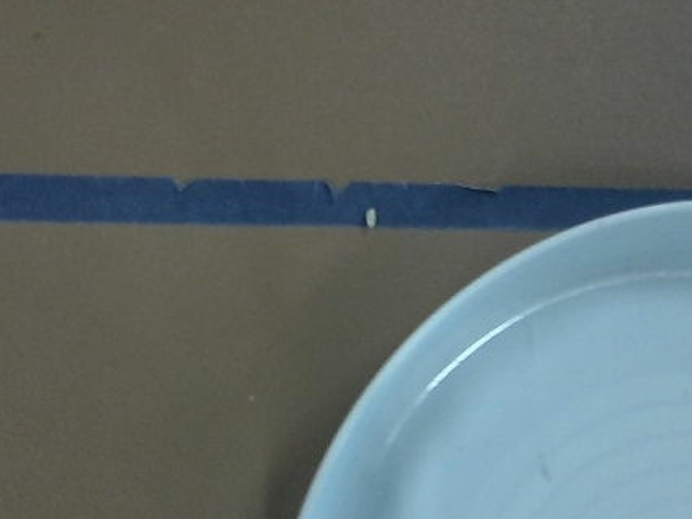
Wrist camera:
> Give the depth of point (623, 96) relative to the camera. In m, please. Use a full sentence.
Measured from the camera, point (623, 96) is 0.173 m away.
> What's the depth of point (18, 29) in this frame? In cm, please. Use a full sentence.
In this image, the depth of point (18, 29) is roughly 15.3 cm.
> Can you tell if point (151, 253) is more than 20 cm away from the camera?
No.
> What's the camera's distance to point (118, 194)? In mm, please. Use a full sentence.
The distance from the camera to point (118, 194) is 155 mm.
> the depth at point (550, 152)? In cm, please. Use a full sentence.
The estimated depth of point (550, 152) from the camera is 17.0 cm.
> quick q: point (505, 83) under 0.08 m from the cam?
No.
